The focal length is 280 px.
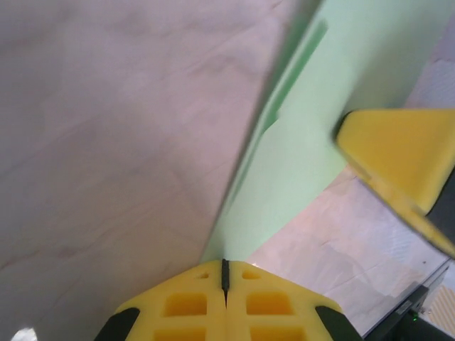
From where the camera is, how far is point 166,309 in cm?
6.7

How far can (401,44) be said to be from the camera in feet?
0.407

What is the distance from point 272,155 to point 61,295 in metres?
0.069

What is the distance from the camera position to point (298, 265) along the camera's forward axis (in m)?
0.131

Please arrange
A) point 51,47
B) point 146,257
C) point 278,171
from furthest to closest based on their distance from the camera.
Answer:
1. point 278,171
2. point 146,257
3. point 51,47

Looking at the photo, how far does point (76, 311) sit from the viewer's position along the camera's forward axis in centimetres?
6.5

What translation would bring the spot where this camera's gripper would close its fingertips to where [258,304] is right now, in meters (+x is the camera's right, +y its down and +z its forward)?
(0.008, -0.001, -0.023)

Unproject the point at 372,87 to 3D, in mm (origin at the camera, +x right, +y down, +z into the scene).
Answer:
(64, -36, 120)

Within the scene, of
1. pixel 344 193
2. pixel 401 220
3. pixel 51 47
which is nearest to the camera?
pixel 51 47

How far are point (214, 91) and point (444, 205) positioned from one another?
0.258ft

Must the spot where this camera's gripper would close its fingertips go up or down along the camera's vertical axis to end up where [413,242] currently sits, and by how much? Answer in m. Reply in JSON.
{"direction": "down", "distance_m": 0.036}

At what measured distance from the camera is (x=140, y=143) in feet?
0.203

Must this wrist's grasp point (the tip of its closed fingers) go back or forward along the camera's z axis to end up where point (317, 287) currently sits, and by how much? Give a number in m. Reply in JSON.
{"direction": "forward", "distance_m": 0.063}

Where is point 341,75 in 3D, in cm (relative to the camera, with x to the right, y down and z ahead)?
(4.4, -3.6, 10.2)

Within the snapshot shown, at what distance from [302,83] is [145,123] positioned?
5.4 centimetres

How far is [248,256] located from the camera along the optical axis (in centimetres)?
10.3

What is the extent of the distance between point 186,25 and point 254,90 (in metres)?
0.026

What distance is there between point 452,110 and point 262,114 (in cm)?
5.8

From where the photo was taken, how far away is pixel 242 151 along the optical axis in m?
0.083

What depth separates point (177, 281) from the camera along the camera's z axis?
0.246 ft

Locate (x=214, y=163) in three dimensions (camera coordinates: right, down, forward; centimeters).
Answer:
(-0.3, -0.2, 7.8)

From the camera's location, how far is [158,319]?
5.8 centimetres

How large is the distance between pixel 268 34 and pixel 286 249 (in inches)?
3.34

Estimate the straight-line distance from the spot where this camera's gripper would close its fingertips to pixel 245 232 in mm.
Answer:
16

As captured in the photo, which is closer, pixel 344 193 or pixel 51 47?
pixel 51 47

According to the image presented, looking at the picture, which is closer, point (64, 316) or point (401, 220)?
point (64, 316)

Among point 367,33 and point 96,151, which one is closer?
point 96,151
